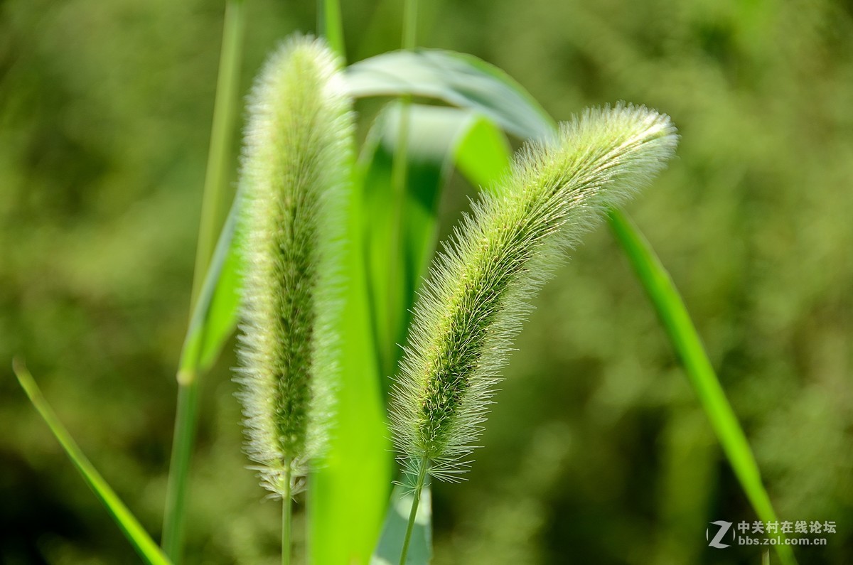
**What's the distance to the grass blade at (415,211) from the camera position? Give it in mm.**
Approximately 161mm.

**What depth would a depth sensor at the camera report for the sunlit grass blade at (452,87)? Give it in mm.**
Approximately 157mm.

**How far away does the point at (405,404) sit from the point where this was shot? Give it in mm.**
Approximately 123mm.

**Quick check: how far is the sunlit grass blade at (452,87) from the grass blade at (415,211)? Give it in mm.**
Approximately 22mm.

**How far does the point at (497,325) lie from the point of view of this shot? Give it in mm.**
Approximately 121mm.

